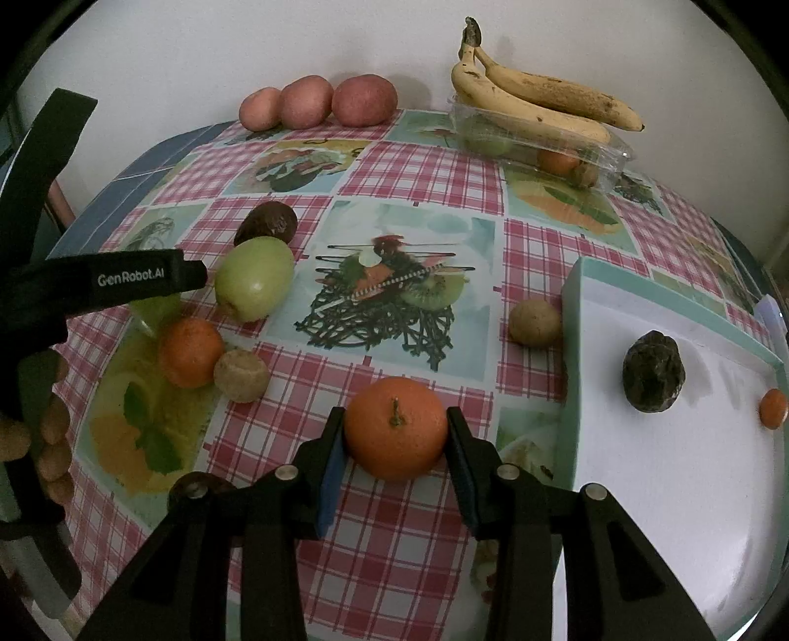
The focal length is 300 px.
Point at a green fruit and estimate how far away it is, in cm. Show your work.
Position in the image: (437, 292)
Endpoints: (401, 293), (461, 292)
Size in the image = sqrt((461 - 401)**2 + (293 - 292)**2) = 60 px
True size ~ 3.4 cm
Depth = focal length * true size / size in the image = 300 * 3.4 / 60 = 17.0 cm
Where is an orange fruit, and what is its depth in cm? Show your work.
Position in the image: (395, 421)
Endpoints: (343, 428), (447, 428)
Size in the image = 447 - 343 = 104 px
True size ~ 3.6 cm
Depth = focal length * true size / size in the image = 300 * 3.6 / 104 = 10.4 cm
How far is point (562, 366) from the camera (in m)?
0.140
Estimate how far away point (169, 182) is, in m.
0.267
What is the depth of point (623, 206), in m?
0.221
